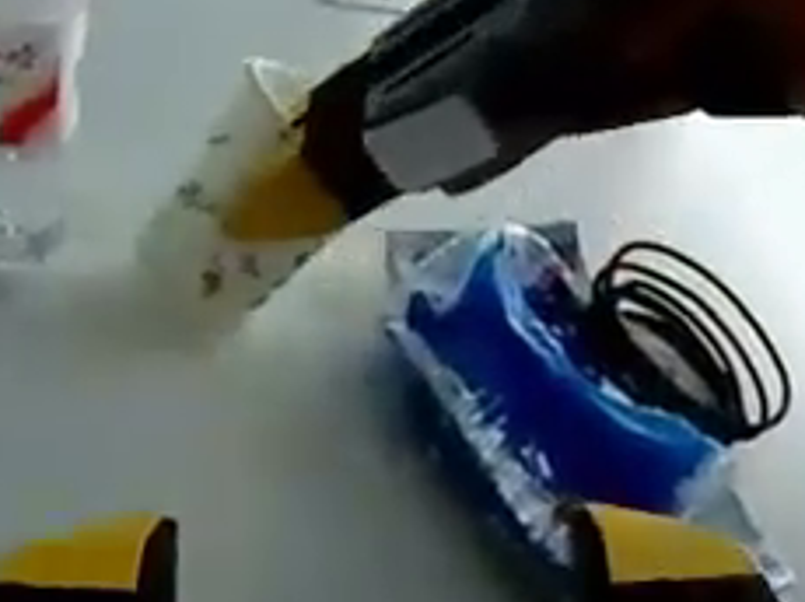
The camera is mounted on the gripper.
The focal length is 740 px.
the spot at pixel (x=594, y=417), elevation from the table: 37 millimetres
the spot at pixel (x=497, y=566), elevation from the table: 0 millimetres
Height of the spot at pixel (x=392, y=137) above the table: 123 millimetres
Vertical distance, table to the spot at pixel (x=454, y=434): 17 millimetres
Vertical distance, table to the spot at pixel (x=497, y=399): 26 millimetres
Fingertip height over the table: 103 millimetres
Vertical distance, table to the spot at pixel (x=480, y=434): 22 millimetres
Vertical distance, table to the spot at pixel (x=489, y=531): 0 millimetres
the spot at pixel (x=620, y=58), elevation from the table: 160 millimetres
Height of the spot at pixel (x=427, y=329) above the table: 25 millimetres
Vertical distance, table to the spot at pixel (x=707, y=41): 171 millimetres
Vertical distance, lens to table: 213 millimetres
